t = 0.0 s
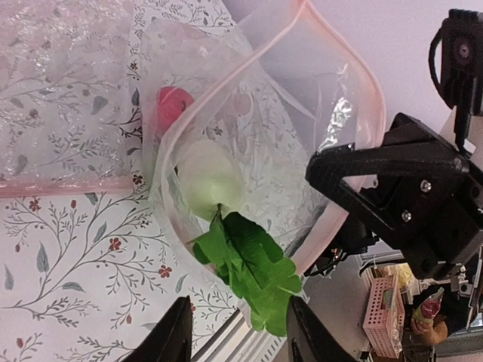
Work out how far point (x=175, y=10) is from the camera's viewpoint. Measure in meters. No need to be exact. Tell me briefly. About 0.45 metres.
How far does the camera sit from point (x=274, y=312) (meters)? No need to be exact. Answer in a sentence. It's 0.14 metres away.
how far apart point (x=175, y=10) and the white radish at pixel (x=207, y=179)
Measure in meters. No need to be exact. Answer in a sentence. I get 0.45 metres.
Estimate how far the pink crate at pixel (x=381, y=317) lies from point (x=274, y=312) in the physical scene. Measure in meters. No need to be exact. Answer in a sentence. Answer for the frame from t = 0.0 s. I get 0.70 metres.
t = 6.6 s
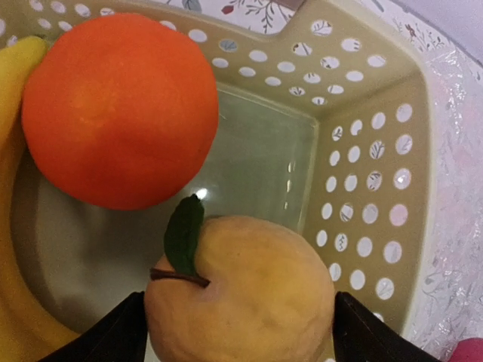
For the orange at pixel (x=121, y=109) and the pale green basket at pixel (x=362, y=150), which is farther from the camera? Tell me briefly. The pale green basket, I'd say.
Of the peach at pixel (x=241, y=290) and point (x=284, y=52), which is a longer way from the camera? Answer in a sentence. Point (x=284, y=52) is further.
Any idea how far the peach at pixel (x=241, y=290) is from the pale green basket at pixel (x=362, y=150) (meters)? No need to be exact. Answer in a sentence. My estimate is 0.09 metres.
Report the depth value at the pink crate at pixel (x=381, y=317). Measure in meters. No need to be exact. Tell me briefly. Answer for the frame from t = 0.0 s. Depth: 0.60 metres.
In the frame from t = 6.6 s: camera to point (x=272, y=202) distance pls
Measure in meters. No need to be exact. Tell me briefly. Around 0.14 metres.
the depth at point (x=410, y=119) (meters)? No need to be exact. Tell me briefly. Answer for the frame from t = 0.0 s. Estimated at 0.14 metres.
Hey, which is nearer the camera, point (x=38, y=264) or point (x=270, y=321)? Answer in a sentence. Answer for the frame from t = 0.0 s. That would be point (x=270, y=321).
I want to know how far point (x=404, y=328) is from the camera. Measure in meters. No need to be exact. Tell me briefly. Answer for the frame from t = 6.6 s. Roughly 0.07 metres from the viewpoint.
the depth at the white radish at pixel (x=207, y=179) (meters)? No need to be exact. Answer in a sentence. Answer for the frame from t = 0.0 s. It's about 0.19 metres away.
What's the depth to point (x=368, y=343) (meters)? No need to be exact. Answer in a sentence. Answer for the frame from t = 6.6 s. I'd say 0.06 metres.
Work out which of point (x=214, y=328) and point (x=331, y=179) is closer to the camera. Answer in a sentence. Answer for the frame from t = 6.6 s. Point (x=214, y=328) is in front.
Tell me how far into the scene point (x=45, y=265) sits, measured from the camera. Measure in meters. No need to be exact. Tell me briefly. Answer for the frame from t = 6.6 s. 0.10 metres from the camera.
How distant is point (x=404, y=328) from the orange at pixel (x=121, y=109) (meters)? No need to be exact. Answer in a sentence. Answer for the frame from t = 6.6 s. It's about 0.12 metres.
